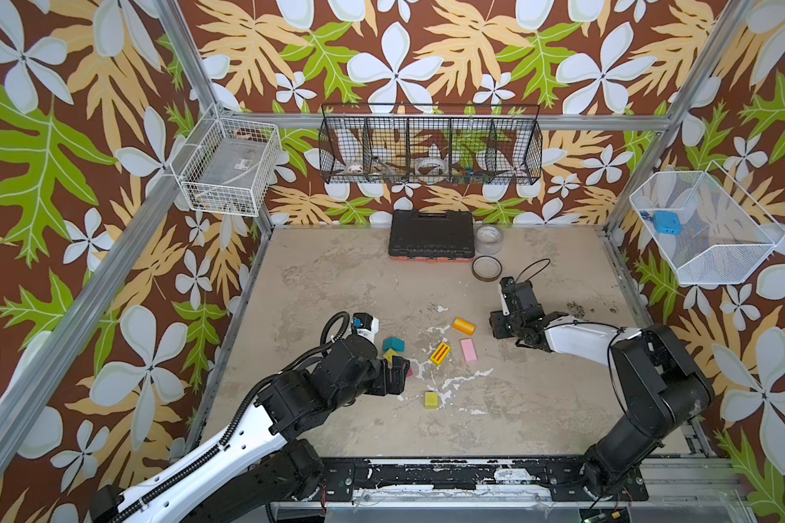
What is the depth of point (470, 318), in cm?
99.1
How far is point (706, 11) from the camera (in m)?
0.774
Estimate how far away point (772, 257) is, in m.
0.679
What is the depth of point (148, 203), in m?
0.700
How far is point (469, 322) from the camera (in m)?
0.990
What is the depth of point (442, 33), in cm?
79.7
